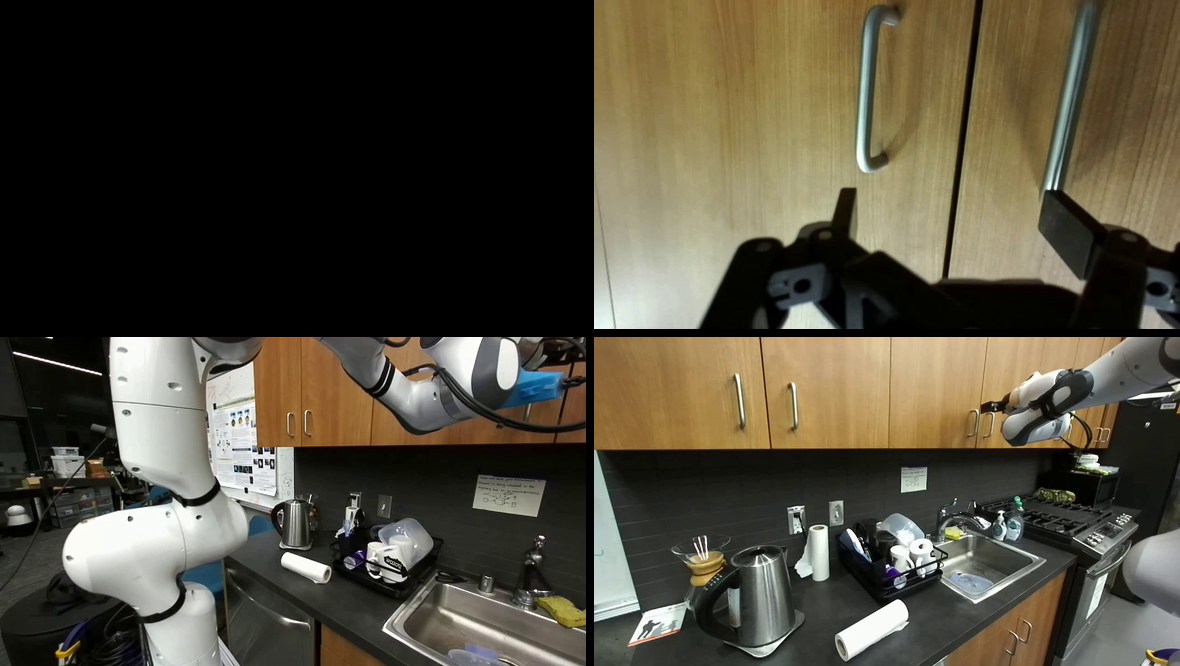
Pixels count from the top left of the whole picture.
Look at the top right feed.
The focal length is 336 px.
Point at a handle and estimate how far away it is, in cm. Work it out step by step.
Position in the image: (1070, 95)
Edges: (1060, 94), (1082, 99)
Apparent size = sqrt((1082 - 1060)^2 + (99 - 94)^2) = 23 px
Real size: about 1.0 cm
Depth = focal length * real size / apparent size = 336 * 1.0 / 23 = 14.6 cm
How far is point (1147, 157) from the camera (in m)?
0.18
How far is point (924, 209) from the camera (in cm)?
23.4
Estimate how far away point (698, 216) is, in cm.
33.4
